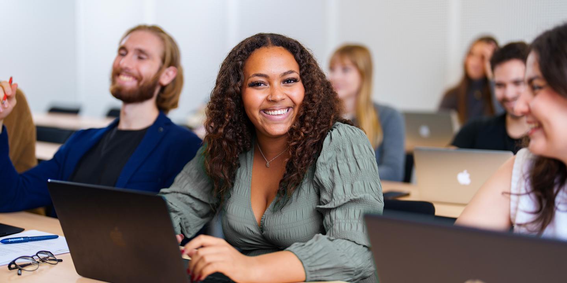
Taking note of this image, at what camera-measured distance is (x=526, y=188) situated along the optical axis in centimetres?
140

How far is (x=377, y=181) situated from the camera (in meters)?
1.70

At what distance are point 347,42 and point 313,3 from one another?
2.31 feet

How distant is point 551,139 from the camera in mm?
1223

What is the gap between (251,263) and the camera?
4.60 ft

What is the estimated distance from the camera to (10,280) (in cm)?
151

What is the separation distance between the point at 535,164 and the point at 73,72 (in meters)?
9.11

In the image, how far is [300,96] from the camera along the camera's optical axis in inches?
74.2

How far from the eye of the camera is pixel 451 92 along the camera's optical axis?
5594 mm

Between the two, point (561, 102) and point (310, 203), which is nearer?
point (561, 102)

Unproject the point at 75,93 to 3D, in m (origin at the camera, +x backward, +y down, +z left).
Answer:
(-9.50, -0.79, 3.42)

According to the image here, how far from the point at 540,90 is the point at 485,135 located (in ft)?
6.70

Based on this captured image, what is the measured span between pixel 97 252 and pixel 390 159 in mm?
2455

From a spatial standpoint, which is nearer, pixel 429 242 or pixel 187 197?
pixel 429 242

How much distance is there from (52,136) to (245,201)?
2876 mm

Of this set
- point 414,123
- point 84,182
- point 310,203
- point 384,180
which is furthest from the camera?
point 414,123

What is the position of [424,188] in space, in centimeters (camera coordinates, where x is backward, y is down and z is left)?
(-274, 22, -67)

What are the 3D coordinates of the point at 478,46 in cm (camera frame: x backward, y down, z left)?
(-522, -85, -176)

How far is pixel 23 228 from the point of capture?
6.88 ft

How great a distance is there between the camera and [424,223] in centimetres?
94

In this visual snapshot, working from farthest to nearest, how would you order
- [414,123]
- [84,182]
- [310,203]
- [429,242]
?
[414,123], [84,182], [310,203], [429,242]

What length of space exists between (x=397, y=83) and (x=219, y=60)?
269 cm

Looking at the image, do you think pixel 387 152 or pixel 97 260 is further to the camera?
pixel 387 152
